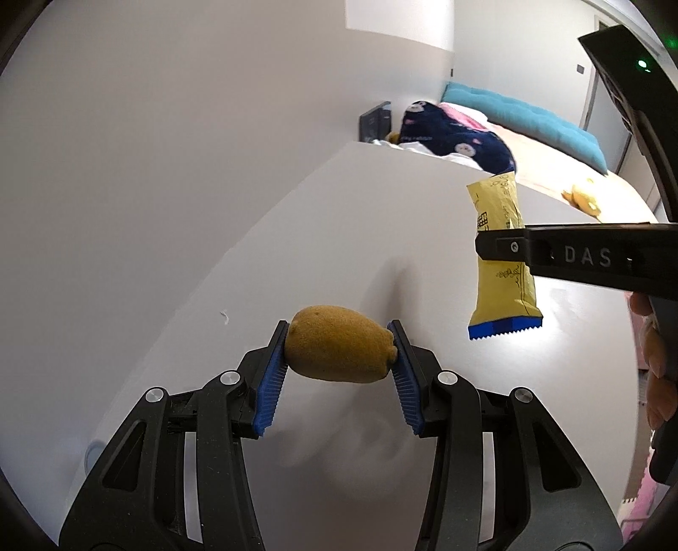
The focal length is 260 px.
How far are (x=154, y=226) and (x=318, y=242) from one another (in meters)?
0.161

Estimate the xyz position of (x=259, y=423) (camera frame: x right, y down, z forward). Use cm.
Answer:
(-2.4, 4.4, 6.4)

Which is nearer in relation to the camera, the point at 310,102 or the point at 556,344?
the point at 556,344

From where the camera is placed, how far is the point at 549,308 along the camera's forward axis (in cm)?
20.1

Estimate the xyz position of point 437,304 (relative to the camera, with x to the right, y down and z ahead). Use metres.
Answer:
(0.083, 0.029, 0.215)

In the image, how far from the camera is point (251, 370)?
81mm

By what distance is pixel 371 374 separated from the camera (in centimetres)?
9.6

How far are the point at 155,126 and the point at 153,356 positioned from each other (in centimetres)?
19.5

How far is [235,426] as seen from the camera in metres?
0.061

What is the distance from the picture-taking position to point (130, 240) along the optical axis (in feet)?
0.503

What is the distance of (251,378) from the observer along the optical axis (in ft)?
0.254

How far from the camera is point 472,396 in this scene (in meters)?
0.065

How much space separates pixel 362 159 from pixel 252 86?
0.227 meters

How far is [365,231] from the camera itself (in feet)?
0.913

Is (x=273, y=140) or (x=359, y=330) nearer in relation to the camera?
(x=359, y=330)

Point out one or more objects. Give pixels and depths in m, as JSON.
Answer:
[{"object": "lemon", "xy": [339, 349], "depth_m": 0.095}]

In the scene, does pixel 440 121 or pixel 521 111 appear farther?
pixel 521 111

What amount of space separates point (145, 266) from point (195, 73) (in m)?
0.165
